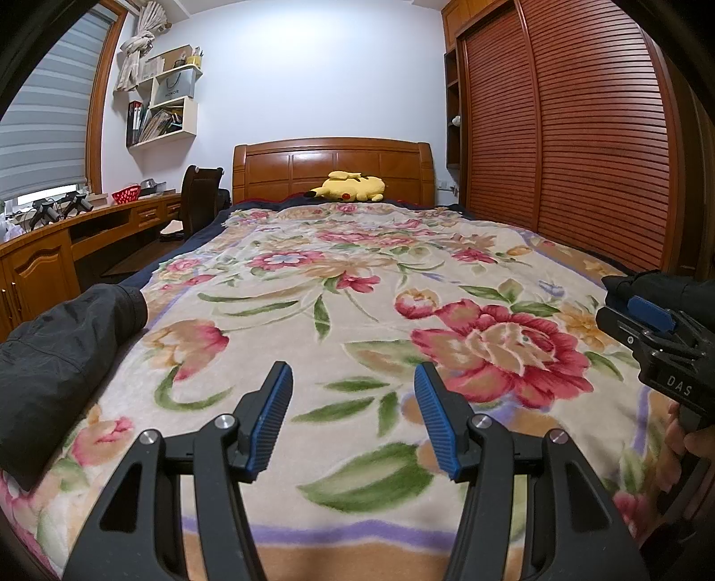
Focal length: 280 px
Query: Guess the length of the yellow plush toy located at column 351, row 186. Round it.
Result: about 41cm
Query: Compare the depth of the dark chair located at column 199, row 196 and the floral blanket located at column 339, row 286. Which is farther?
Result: the dark chair
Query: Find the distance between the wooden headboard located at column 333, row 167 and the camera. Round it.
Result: about 176cm
